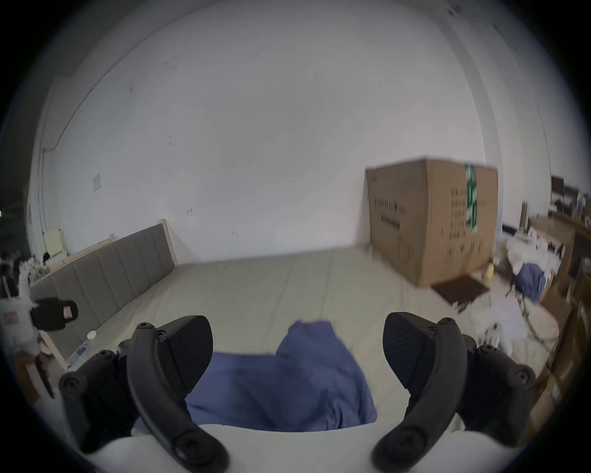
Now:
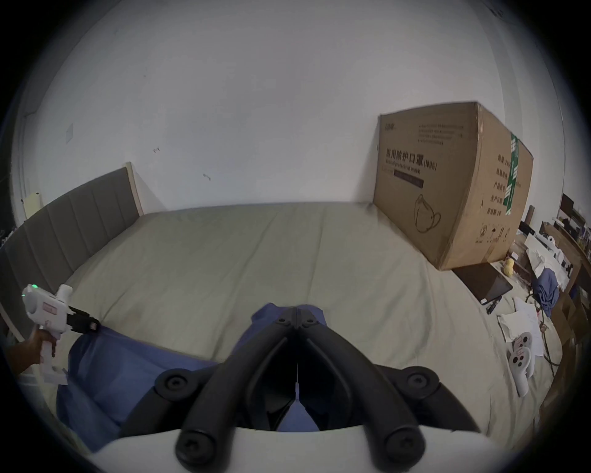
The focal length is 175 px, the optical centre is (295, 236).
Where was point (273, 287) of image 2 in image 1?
[298, 312]
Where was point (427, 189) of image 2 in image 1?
[402, 229]
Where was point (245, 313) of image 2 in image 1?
[282, 328]
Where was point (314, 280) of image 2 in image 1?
[324, 305]
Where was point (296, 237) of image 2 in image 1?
[311, 279]
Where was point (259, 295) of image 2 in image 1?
[290, 317]
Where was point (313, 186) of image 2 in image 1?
[320, 236]
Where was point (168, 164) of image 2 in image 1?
[200, 224]
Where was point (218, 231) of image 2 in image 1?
[251, 279]
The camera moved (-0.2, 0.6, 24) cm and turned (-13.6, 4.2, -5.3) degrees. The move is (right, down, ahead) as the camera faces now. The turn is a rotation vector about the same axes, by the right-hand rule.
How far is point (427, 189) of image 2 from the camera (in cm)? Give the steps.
Same point in image 1: (402, 229)
Lens distortion: too large to triangulate
Depth: about 46.1 cm
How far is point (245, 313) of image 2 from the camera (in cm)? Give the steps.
Same point in image 1: (282, 328)
Lens distortion: too large to triangulate
Depth: about 31.9 cm
